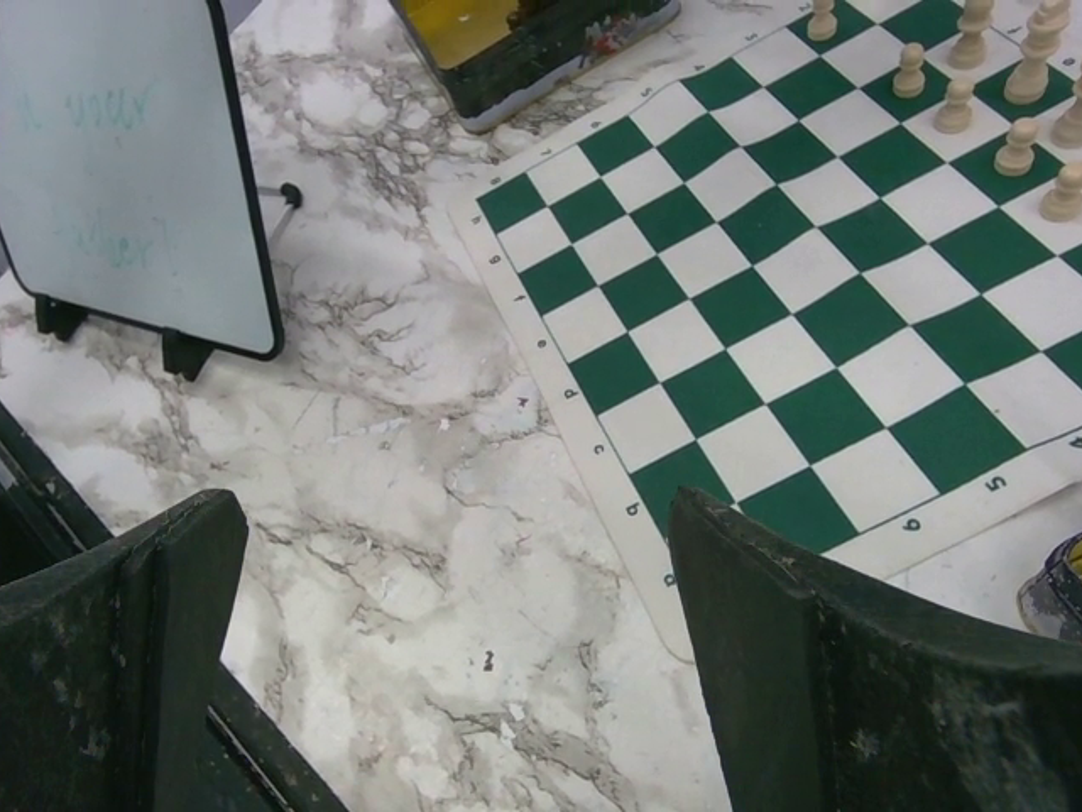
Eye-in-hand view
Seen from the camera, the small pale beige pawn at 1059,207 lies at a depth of 34cm.
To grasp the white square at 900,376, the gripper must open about 4cm.
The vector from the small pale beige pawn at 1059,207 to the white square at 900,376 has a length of 11cm.
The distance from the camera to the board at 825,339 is 36cm.
